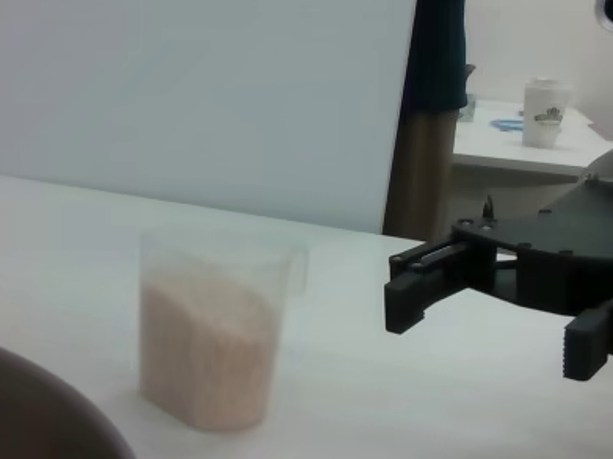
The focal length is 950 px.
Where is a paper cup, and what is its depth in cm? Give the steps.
Location: (544, 110)
Opposite edges: (522, 111), (562, 115)
Size in the image = sqrt((562 - 522)^2 + (115 - 111)^2) = 40 px
Physical size ≈ 7.2 cm
Distance from the camera = focal length * physical size / size in the image = 950 * 7.2 / 40 = 171.0 cm
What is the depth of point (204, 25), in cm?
81.5
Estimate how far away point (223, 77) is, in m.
0.82
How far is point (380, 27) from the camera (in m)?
0.78
